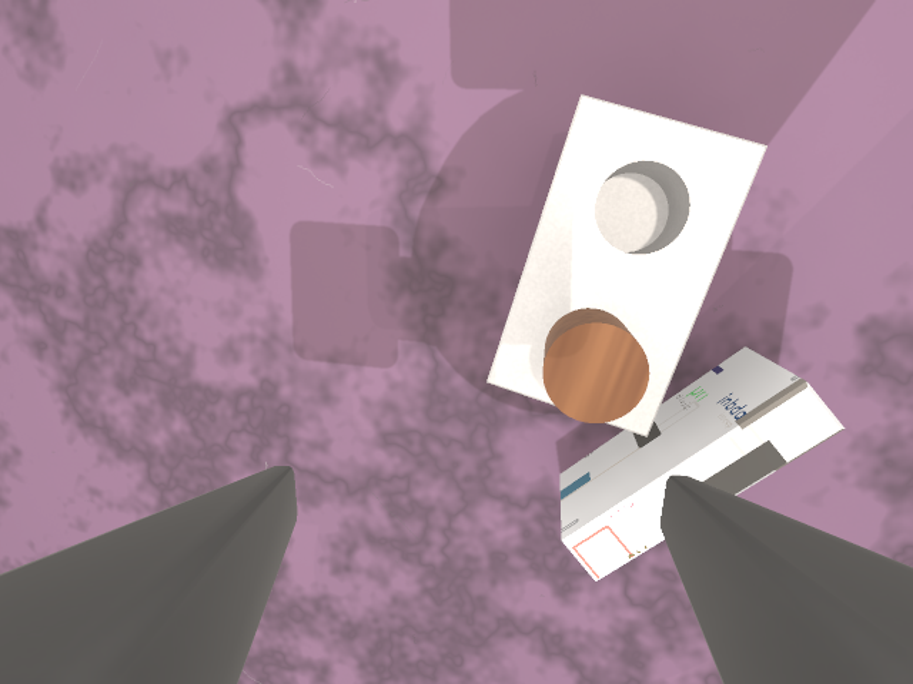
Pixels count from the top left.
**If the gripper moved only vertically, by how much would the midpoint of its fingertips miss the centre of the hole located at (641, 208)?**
Around 61 mm

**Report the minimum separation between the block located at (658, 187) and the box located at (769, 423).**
Around 9 mm

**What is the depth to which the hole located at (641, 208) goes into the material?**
Around 21 mm

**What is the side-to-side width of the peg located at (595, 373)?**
Around 19 mm

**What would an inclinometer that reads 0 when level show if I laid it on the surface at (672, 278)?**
Around 0 degrees

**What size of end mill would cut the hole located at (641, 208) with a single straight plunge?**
Around 19 mm

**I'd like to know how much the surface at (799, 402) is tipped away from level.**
Around 1 degree

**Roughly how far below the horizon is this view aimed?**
Around 75 degrees

